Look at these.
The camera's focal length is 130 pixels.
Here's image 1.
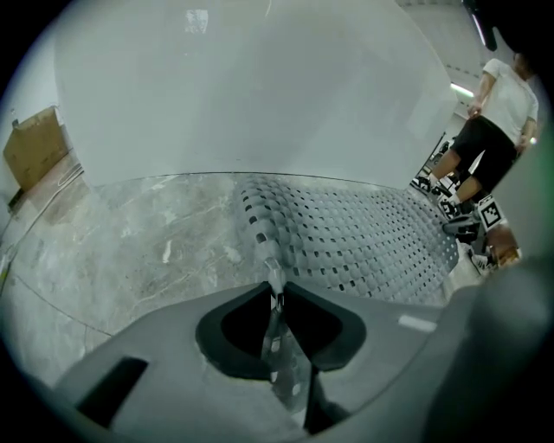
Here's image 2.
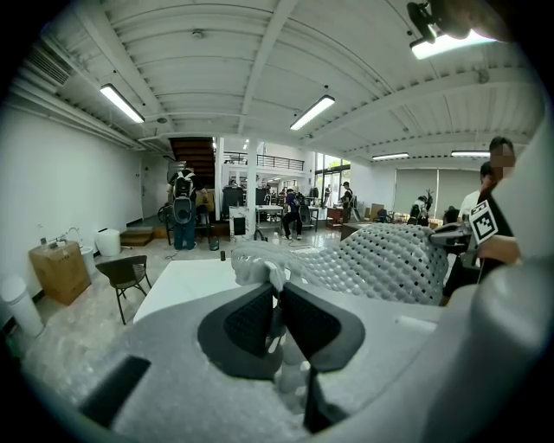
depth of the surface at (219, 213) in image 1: 22.8 cm
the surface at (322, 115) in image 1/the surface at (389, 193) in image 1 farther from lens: The surface at (389, 193) in image 1
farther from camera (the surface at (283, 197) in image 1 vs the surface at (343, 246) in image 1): The surface at (283, 197) in image 1
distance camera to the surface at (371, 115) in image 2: 176.6 cm
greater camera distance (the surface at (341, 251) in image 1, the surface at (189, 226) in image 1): The surface at (189, 226) in image 1
